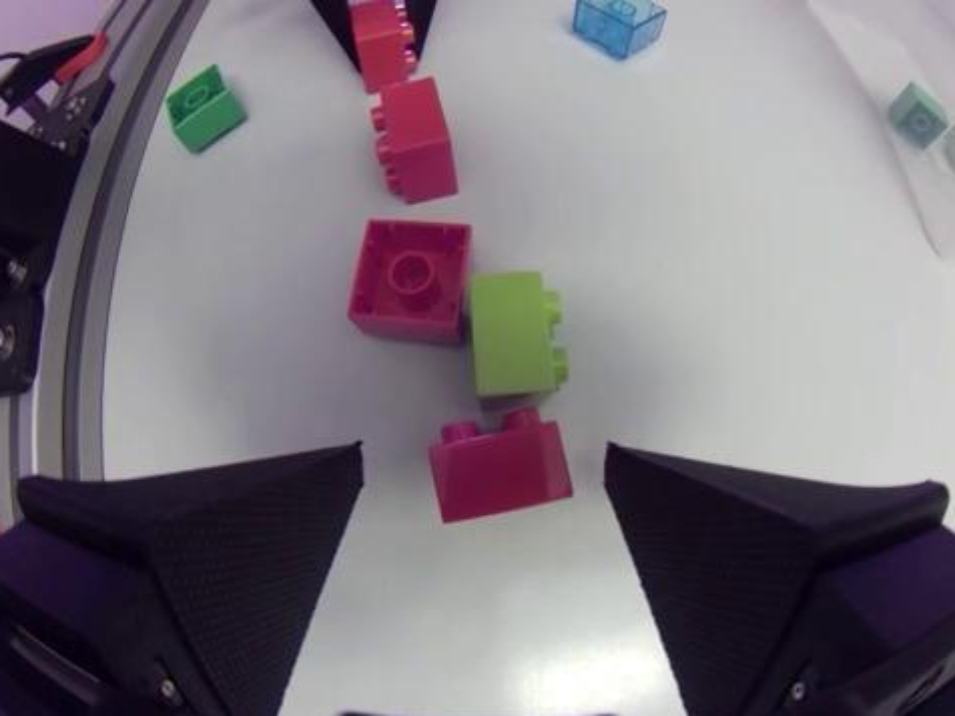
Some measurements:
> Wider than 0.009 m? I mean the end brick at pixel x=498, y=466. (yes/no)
Yes.
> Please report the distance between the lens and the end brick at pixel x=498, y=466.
~10.5 cm.
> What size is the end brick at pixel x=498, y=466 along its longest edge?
~3.2 cm.
